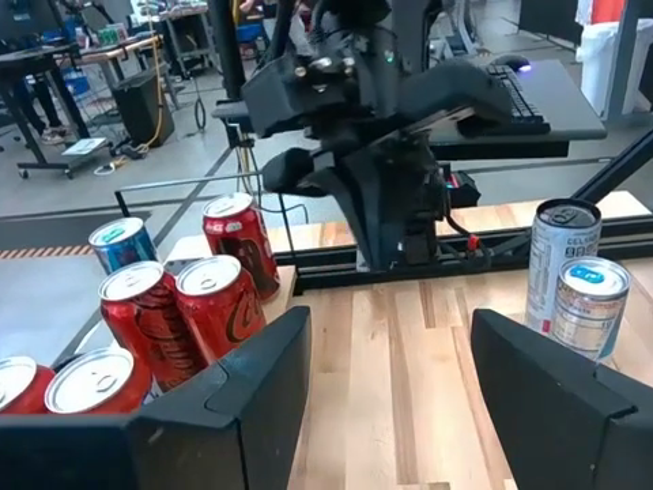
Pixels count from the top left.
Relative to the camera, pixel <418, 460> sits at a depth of 0.376 meters.
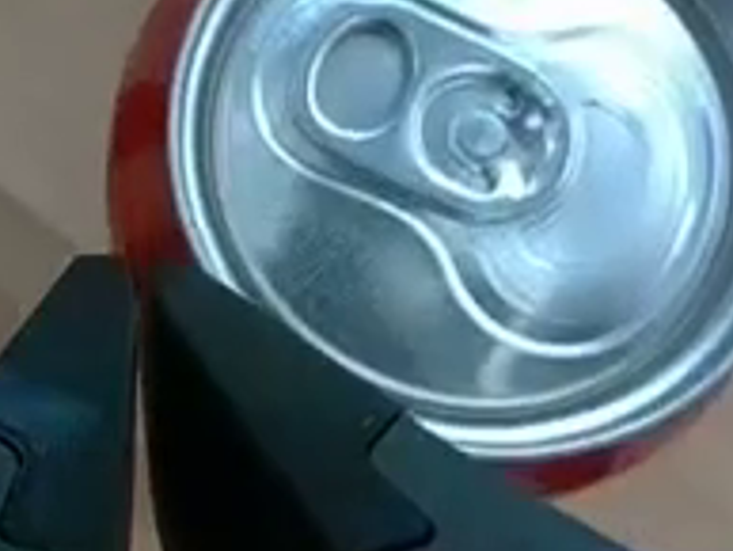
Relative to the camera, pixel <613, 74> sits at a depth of 0.114 meters.
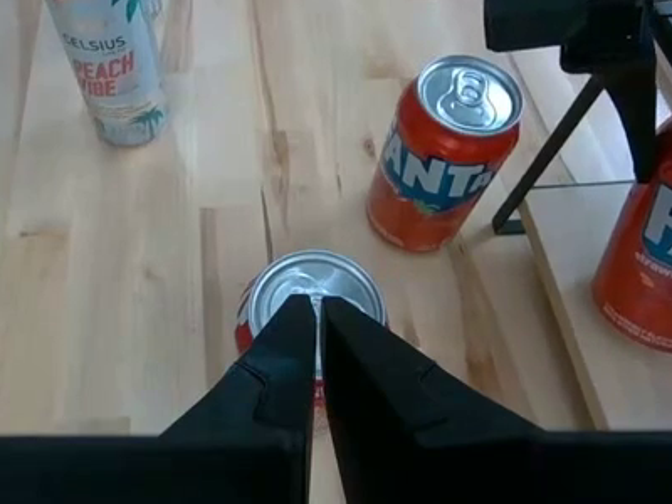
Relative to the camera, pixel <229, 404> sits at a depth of 0.064 meters.
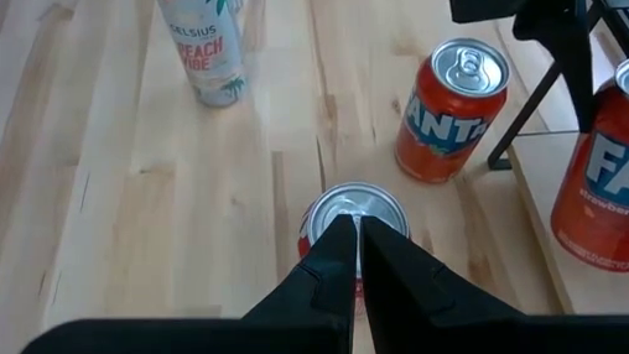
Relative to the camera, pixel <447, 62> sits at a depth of 0.274 meters.
